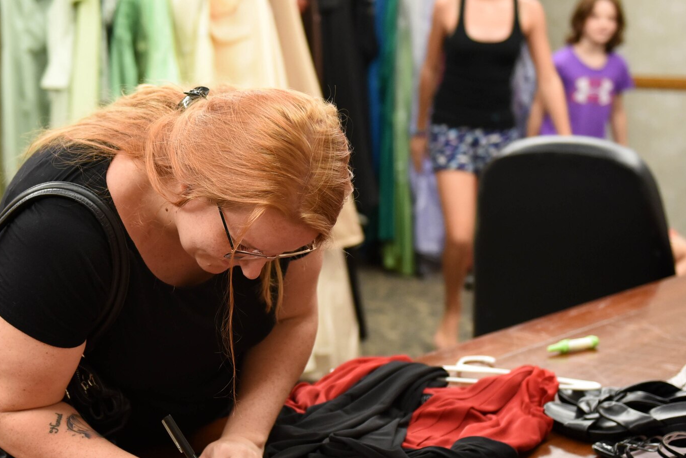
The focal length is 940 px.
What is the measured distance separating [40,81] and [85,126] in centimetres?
171

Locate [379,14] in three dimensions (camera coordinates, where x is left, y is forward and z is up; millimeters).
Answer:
(-185, 4823, 1085)

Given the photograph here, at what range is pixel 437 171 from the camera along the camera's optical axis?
12.3 ft

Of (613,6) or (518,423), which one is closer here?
(518,423)

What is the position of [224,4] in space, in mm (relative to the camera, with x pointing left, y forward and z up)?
(356, 2823, 669)

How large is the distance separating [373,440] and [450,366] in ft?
1.18

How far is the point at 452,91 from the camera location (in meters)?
3.75

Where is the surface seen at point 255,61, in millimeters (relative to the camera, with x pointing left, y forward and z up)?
(262, 2833, 501)

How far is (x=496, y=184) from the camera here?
237 centimetres

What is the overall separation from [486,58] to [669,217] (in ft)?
6.73

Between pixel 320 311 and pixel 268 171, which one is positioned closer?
pixel 268 171

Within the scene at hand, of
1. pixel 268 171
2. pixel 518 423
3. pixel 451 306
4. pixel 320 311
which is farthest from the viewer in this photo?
pixel 451 306

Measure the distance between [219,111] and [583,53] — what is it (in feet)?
11.5

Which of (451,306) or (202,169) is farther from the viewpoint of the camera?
(451,306)

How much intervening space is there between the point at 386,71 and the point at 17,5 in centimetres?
238

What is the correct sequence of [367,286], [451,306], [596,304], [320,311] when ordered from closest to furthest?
1. [596,304]
2. [320,311]
3. [451,306]
4. [367,286]

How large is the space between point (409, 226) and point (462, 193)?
1.25m

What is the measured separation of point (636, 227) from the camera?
2.23m

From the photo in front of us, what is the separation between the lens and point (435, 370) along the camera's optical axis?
153 cm

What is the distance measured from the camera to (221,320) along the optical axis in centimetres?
130

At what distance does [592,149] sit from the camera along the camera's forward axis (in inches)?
89.4

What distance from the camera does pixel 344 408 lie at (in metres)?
1.45

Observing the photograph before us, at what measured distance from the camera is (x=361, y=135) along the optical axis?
3.60m
